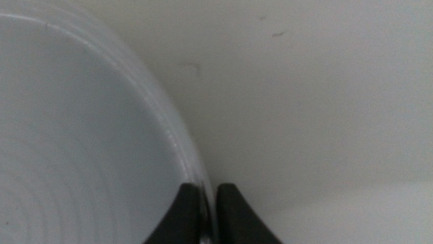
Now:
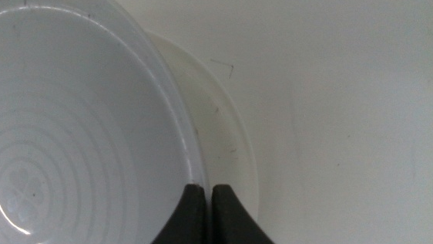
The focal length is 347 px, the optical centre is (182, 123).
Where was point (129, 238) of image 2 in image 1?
out of view
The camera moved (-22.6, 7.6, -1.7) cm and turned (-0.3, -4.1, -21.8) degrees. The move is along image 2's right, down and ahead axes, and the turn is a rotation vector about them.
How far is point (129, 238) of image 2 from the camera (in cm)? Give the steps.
Same point in image 1: out of view, so can't triangulate
Depth by eye ≈ 14.1 cm
